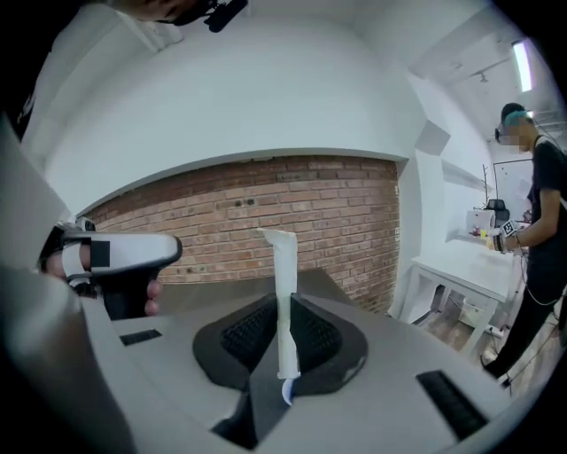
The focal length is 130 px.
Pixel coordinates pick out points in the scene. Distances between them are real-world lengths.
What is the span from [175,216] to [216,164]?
38.9 cm

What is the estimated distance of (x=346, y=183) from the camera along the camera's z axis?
0.740m

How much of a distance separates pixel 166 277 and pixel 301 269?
2.866 ft

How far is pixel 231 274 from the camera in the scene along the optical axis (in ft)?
2.373

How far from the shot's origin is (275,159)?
0.683 meters

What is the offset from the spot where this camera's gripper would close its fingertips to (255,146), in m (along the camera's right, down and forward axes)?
(-0.121, -0.412, 0.436)

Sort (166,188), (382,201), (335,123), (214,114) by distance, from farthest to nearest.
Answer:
(382,201)
(166,188)
(335,123)
(214,114)

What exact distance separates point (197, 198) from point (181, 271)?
465mm

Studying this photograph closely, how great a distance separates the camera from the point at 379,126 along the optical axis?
591mm

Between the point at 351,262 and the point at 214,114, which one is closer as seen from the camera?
the point at 214,114

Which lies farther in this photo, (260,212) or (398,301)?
(398,301)

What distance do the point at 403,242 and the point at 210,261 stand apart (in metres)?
1.309

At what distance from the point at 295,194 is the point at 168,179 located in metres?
0.758

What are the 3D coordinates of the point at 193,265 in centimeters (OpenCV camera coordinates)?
(-53.9, 23.1, 69.4)

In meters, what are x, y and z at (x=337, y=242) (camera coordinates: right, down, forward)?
(0.324, 0.095, 0.770)

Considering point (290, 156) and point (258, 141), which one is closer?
point (258, 141)

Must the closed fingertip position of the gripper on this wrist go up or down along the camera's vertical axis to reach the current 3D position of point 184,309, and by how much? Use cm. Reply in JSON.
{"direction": "down", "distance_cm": 31.8}

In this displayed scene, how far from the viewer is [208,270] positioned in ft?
2.318

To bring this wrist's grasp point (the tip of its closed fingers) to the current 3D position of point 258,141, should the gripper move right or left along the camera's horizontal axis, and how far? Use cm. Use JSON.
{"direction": "left", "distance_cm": 11.0}

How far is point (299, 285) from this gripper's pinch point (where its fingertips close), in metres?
0.564

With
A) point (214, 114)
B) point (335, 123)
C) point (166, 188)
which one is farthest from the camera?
point (166, 188)

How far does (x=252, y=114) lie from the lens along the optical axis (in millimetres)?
520

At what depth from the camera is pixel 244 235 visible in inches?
27.96

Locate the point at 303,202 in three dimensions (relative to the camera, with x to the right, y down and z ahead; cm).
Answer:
(10.6, -13.3, 72.6)

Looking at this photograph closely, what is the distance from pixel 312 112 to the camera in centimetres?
54.8

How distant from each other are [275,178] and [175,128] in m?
0.602

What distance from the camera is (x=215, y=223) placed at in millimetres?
687
